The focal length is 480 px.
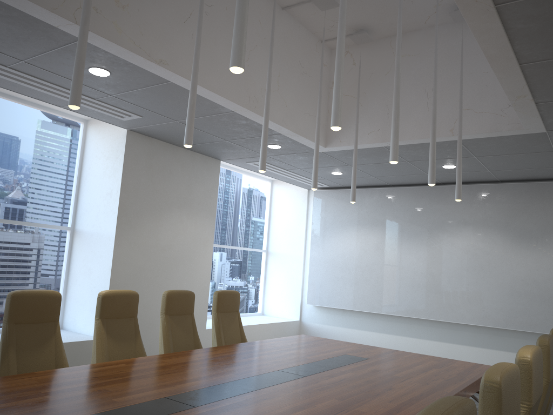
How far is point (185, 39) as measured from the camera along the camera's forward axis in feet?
15.4

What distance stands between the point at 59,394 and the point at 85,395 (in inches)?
5.6

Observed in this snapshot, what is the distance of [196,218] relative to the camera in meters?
7.90

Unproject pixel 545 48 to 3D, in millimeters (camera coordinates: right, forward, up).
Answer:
(2025, 3610, 1199)

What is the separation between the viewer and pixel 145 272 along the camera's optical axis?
701 cm

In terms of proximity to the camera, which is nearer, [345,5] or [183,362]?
[345,5]

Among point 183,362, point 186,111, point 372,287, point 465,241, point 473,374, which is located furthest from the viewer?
point 372,287

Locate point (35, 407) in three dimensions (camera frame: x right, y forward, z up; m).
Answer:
(-1.28, 2.55, -1.06)

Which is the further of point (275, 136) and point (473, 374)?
point (275, 136)

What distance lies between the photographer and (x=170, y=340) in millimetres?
4896

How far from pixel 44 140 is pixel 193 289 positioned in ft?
10.5

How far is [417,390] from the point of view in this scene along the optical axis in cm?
354

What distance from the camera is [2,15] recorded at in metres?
3.72

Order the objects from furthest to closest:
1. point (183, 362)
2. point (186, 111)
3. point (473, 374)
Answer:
point (186, 111) > point (473, 374) > point (183, 362)

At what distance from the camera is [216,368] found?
12.5ft

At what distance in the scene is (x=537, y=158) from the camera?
6.73 m

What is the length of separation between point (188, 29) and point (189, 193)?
11.3 feet

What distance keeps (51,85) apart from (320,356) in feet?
13.2

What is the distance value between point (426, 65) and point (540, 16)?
10.3ft

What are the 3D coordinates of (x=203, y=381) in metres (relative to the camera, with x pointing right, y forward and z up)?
(-0.51, 3.37, -1.22)

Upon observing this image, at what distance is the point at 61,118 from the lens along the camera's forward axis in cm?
708

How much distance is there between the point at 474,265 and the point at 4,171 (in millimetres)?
7542

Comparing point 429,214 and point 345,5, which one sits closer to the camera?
point 345,5
